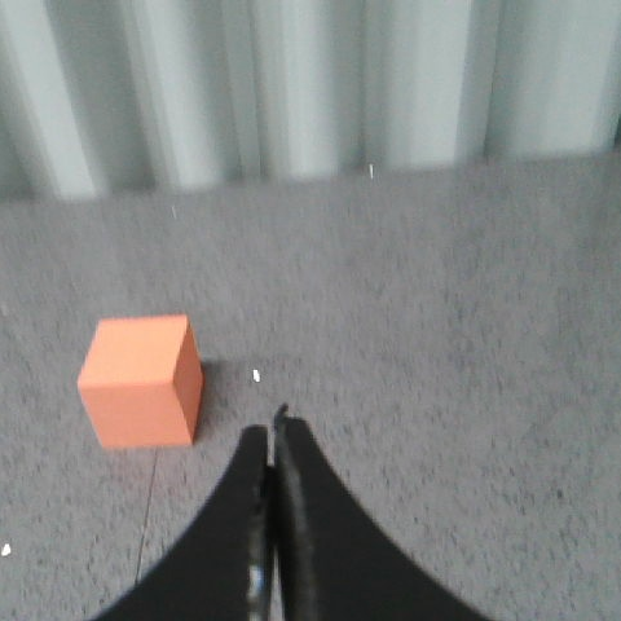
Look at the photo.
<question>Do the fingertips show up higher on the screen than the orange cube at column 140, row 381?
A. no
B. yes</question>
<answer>A</answer>
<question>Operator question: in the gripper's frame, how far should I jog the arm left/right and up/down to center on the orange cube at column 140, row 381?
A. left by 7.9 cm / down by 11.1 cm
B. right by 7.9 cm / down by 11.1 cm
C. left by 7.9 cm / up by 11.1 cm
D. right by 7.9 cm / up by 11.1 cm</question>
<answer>A</answer>
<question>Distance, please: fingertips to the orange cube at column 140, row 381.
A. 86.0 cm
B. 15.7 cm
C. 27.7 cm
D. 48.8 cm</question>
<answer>C</answer>
